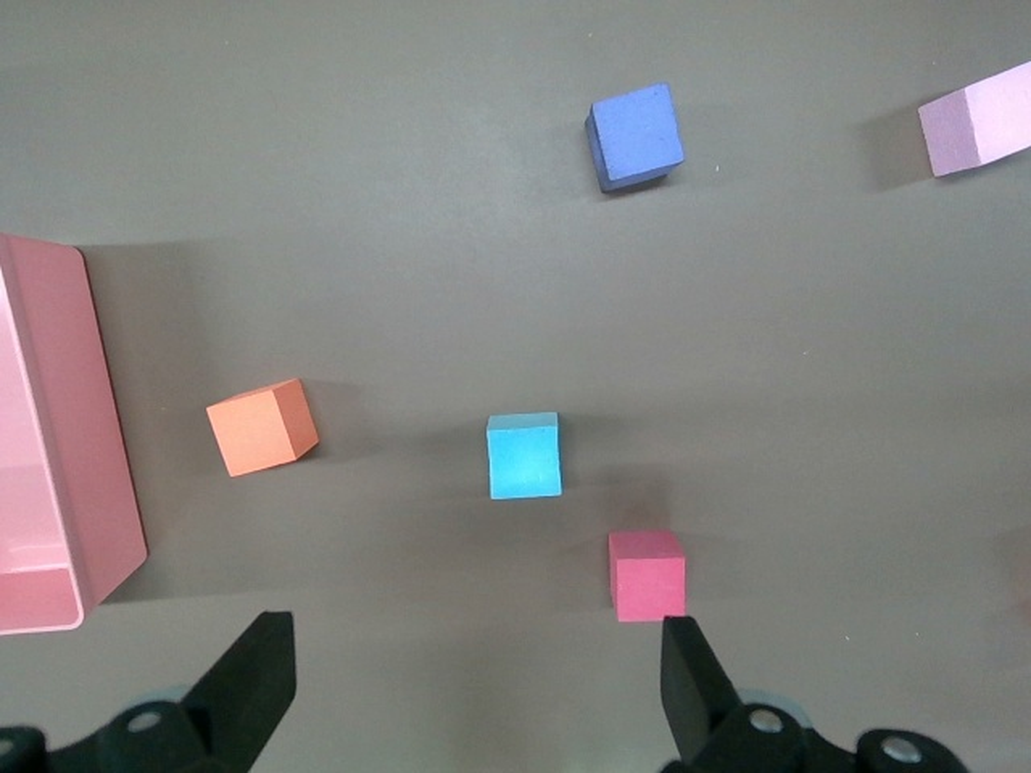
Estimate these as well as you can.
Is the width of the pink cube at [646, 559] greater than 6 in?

no

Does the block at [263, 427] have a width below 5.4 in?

yes

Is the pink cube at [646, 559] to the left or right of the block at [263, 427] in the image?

right

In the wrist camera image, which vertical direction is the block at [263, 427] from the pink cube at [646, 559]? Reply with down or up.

up

